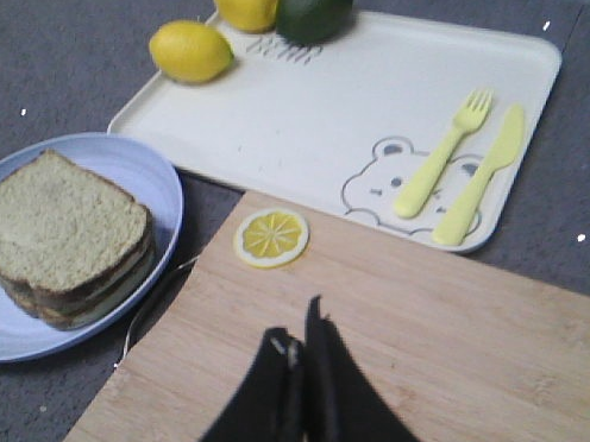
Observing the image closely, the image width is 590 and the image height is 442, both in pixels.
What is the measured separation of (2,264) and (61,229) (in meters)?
0.045

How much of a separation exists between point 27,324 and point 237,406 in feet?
1.398

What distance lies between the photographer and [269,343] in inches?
4.11

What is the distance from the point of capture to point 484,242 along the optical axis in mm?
436

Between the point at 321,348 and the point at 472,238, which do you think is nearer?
the point at 321,348

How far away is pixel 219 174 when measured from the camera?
532 millimetres

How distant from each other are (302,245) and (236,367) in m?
0.104

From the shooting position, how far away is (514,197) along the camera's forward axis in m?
0.472

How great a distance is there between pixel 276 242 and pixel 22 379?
8.29 inches

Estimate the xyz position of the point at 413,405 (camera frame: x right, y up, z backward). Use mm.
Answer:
(72, -112, -360)

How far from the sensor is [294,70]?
613 millimetres

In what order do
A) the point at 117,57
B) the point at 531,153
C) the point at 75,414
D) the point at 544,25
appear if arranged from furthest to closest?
the point at 117,57 > the point at 544,25 > the point at 531,153 > the point at 75,414

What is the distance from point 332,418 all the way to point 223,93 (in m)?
0.555

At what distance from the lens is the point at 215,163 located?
0.542 metres

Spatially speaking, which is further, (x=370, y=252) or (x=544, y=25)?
(x=544, y=25)

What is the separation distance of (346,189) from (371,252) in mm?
81

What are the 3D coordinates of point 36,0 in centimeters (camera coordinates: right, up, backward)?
(-35.3, 30.1, -79.8)

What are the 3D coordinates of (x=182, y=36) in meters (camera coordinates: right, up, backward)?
(-0.113, 0.186, -0.587)

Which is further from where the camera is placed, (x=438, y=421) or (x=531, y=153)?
(x=531, y=153)

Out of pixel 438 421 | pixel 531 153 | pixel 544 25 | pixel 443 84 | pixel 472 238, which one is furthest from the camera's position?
pixel 544 25

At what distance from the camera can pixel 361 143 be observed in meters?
0.532

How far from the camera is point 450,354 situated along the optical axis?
0.376m

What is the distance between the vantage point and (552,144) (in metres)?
0.504
